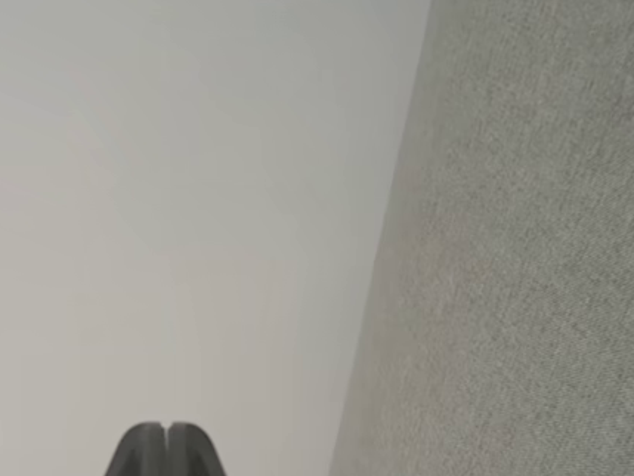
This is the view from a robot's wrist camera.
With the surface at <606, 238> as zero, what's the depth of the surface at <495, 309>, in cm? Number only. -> 5.1
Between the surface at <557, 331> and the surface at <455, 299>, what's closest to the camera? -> surface at <557, 331>
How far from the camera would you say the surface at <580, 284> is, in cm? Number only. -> 22.0
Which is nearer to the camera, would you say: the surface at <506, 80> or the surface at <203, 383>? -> surface at <506, 80>
